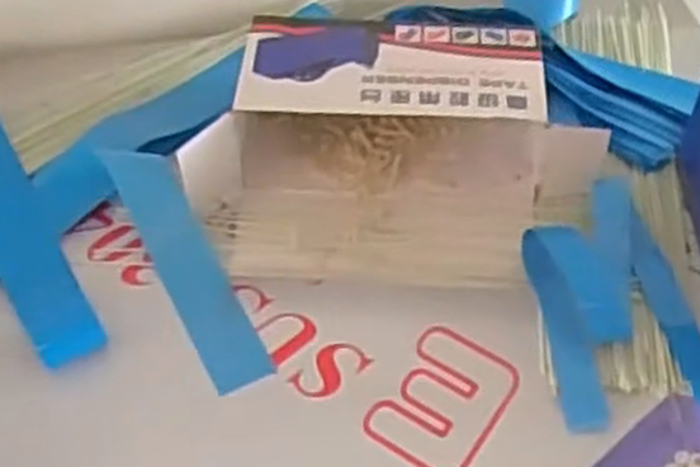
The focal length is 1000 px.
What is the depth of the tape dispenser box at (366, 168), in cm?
69.6
